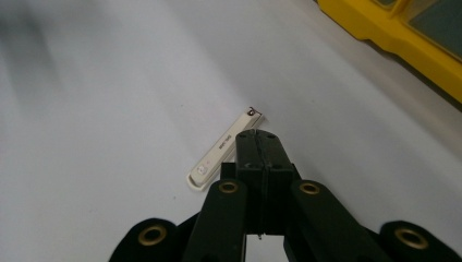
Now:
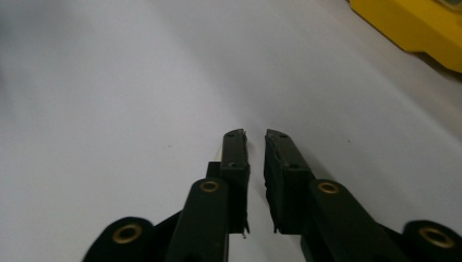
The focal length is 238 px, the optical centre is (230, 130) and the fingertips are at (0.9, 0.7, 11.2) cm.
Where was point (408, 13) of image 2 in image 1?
[355, 11]
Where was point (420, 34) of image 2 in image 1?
[365, 26]
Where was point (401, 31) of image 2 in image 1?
[353, 24]
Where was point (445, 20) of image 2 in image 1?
[380, 15]
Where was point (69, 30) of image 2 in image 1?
[102, 24]
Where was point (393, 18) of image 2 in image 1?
[347, 14]
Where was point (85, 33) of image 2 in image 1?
[115, 27]
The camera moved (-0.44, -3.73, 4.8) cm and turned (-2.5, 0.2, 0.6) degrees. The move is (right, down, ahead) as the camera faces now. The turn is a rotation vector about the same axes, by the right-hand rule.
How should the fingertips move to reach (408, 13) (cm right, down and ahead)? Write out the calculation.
Same point in image 1: (355, 11)
Lens distortion: small
Corrected for the turn = (355, 11) rotated by (2.5, -0.2, -0.6) degrees = (356, -3)
Disparity in x = 356 − 408 = -52 px
Pixels from centre = 356 − 230 = 126 px
Depth = (focal length × move right − pixels from centre × move ahead) ÷ disparity = (238 × (-0.44) − 126 × 4.8) ÷ (-52) = (-104.72 − 604.8) ÷ (-52) = -709.52 ÷ (-52) = 13.6 cm
Right of the camera = (x − centre x) × depth ÷ focal length = (408 − 230) × 13.6 ÷ 238 = 10.2 cm
Down from the camera = (y − centre y) × depth ÷ focal length = (13 − 130) × 13.6 ÷ 238 = -6.7 cm
Offset = (right, down, depth) − fingertips = (10.2, -6.7, 13.6) − (0.9, 0.7, 11.2) = (9.3, -7.4, 2.4) cm
Would closing now pinch that exact spot? no
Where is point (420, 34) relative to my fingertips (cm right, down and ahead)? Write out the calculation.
Same point in image 1: (365, 26)
Lens distortion: small
Corrected for the turn = (365, 26) rotated by (2.5, -0.2, -0.6) degrees = (365, 12)
Disparity in x = 365 − 420 = -55 px
Pixels from centre = 365 − 230 = 135 px
Depth = (focal length × move right − pixels from centre × move ahead) ÷ disparity = (238 × (-0.44) − 135 × 4.8) ÷ (-55) = (-104.72 − 648) ÷ (-55) = -752.72 ÷ (-55) = 13.7 cm
Right of the camera = (x − centre x) × depth ÷ focal length = (420 − 230) × 13.7 ÷ 238 = 10.9 cm
Down from the camera = (y − centre y) × depth ÷ focal length = (34 − 130) × 13.7 ÷ 238 = -5.5 cm
Offset = (right, down, depth) − fingertips = (10.9, -5.5, 13.7) − (0.9, 0.7, 11.2) = (10.0, -6.2, 2.5) cm
Would closing now pinch that exact spot? no
